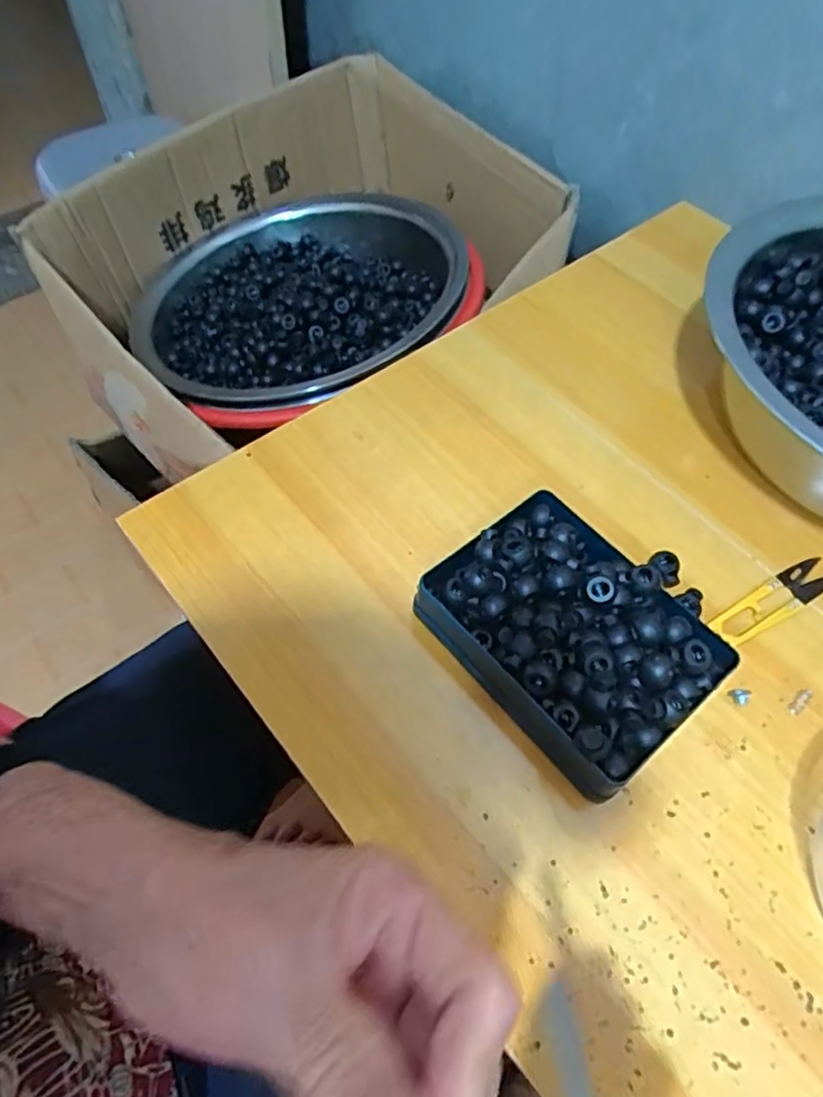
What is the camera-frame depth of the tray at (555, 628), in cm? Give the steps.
Edges: (483, 530), (674, 733)
Real size across the line of sight ≈ 15.2 cm
Size in pixels = √((674 - 483)² + (733 - 530)²) = 279 px
Focal length ≈ 650 px
Depth = focal length × real size / size in pixels = 650 × 15.2 / 279 = 35.4 cm
